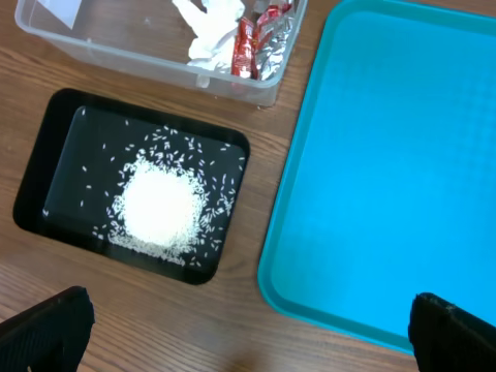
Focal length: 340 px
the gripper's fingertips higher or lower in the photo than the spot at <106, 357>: higher
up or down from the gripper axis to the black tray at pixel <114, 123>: down
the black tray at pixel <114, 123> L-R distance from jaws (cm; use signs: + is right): -19
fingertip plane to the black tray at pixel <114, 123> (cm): 37
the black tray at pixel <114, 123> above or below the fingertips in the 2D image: above
